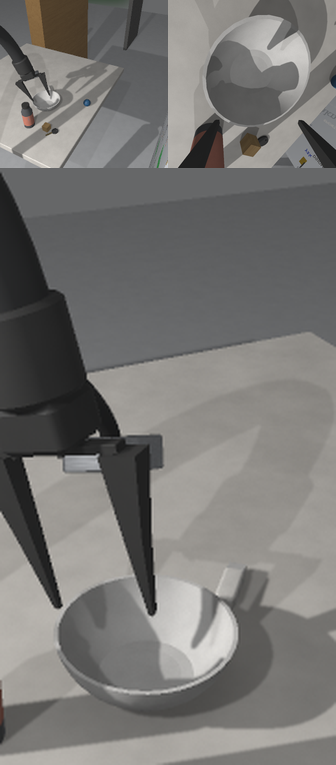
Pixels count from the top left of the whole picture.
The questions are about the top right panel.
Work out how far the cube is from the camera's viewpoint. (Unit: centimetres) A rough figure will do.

17 cm

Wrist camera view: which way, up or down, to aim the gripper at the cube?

down

